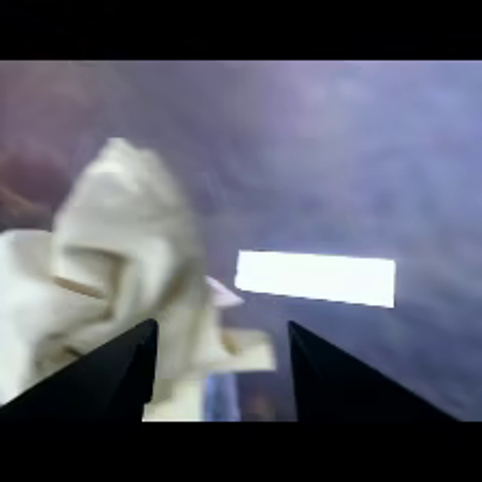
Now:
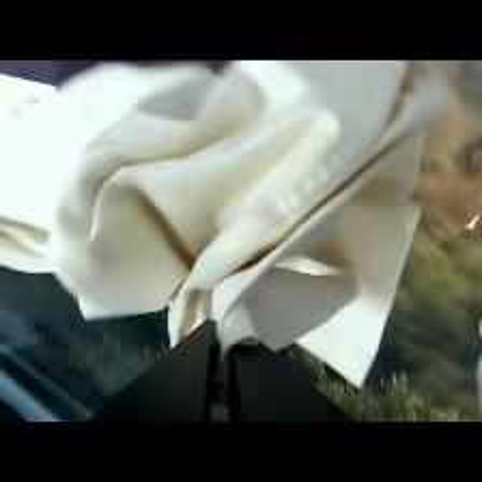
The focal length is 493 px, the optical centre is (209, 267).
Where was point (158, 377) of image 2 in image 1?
on the gripper
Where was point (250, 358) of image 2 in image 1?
on the gripper
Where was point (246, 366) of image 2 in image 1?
on the gripper
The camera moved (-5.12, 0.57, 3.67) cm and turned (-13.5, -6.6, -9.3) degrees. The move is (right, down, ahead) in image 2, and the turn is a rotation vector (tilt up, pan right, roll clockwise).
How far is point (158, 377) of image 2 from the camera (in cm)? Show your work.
In image 1: it moves with the camera, so can't triangulate
Depth by eye ≈ 12.4 cm
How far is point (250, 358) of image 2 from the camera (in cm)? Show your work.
In image 1: it moves with the camera, so can't triangulate
Depth by eye ≈ 12.8 cm
